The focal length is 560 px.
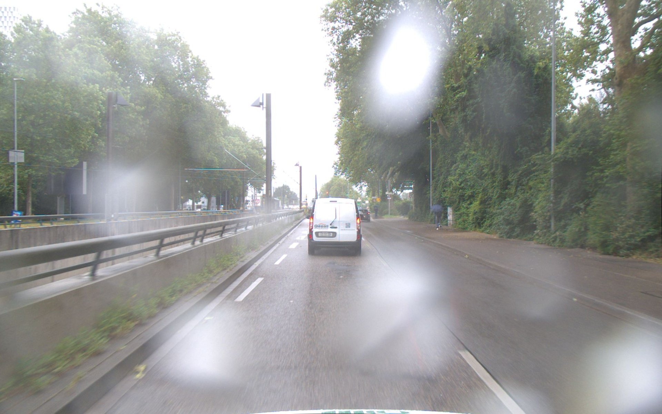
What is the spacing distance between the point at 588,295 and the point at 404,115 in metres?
43.9

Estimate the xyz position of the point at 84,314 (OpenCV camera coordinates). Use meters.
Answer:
(-2.39, 1.01, 5.29)

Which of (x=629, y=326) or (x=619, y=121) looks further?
(x=619, y=121)

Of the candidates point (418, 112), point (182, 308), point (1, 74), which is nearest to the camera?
point (182, 308)

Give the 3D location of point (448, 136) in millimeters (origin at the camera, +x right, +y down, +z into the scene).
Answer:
(8860, -5102, 44175)

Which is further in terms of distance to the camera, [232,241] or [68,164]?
[68,164]

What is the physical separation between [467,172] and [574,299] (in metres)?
28.6

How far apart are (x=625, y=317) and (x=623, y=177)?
12236 mm

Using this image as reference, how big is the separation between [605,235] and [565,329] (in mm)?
11474

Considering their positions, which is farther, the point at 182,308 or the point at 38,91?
the point at 38,91

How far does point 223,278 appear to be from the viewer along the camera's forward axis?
1067 cm

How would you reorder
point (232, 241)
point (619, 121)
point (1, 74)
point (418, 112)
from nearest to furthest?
point (232, 241), point (619, 121), point (1, 74), point (418, 112)

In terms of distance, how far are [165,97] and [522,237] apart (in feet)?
168

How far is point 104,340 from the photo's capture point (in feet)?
17.5

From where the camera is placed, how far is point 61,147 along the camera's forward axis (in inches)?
1990

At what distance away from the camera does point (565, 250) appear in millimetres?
18305

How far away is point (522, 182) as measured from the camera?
26.8 meters

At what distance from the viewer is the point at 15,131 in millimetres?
42700

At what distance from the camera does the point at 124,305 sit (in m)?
6.18

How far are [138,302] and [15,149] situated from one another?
4483cm

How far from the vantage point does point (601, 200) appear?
776 inches

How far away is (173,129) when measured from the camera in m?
70.8

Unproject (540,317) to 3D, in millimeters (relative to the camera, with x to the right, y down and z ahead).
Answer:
(2989, 1592, 8149)
